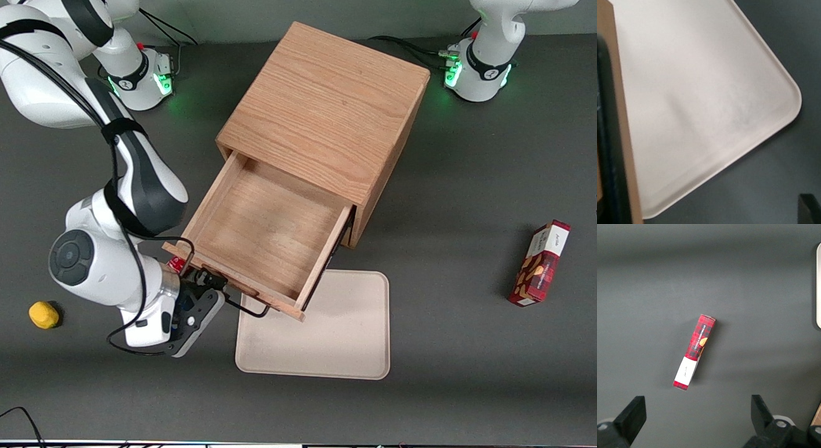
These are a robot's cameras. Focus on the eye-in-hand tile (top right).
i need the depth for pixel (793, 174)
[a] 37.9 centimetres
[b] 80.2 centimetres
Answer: [a]
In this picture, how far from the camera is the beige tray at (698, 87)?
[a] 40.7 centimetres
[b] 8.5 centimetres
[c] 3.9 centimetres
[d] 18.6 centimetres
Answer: [a]
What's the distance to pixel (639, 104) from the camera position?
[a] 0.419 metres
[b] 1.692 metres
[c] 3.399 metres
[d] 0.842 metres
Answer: [a]
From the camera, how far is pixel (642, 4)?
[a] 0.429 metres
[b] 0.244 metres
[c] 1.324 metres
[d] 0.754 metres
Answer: [a]
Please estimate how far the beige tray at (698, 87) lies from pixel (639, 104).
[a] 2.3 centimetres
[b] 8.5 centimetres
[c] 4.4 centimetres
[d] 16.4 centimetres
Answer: [b]
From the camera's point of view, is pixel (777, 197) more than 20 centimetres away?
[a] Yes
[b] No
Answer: [a]
